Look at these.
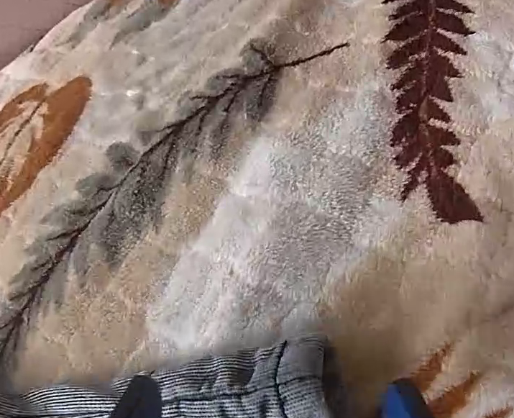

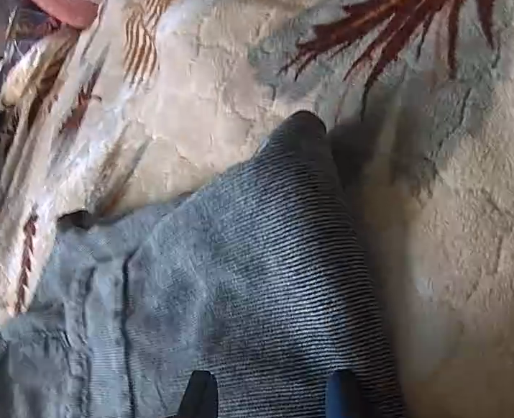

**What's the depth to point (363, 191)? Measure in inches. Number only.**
5.2

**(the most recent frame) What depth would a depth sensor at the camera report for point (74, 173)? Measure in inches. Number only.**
14.7

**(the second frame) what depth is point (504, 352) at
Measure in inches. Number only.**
3.3

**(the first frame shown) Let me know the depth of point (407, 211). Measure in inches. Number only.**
6.4

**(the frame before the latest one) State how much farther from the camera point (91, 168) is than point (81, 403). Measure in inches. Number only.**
2.8

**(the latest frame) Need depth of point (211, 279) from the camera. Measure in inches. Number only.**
5.9

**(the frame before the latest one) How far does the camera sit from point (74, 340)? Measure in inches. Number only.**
6.9

